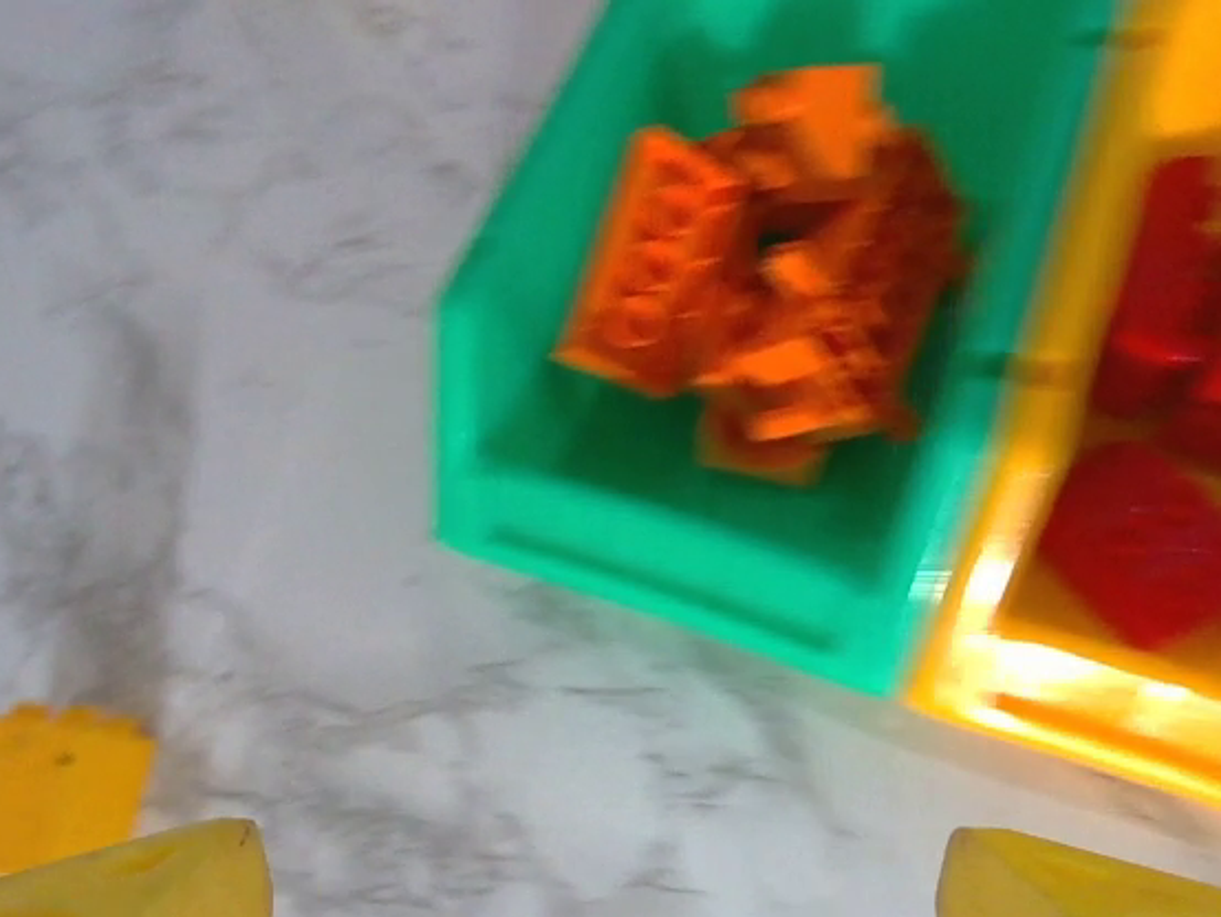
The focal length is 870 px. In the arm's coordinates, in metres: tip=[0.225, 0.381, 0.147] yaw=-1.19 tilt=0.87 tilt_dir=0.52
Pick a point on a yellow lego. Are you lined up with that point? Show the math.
Yellow lego: at (53, 783)
Where the gripper would land if it went straight down: (696, 902)
Offset right in the image ≈ -0.158 m
Offset up in the image ≈ 0.025 m
Image right, in the arm's axes = (cos(yaw), sin(yaw)) = (cos(-1.19), sin(-1.19)) = (0.372, -0.928)
Image up, in the arm's axes = (-sin(yaw), cos(yaw)) = (0.928, 0.372)
Move = offset right × image right + offset up × image up = -0.158 × (0.372, -0.928) + 0.025 × (0.928, 0.372) = (-0.036, 0.156) m
New position = tip + move = (0.225, 0.381) + (-0.036, 0.156) = (0.189, 0.537) m
Length of the move = √((-0.036)² + 0.156²) = 0.160 m
Lined up (within 0.02 m)? 0.160 ≥ 0.02, so no
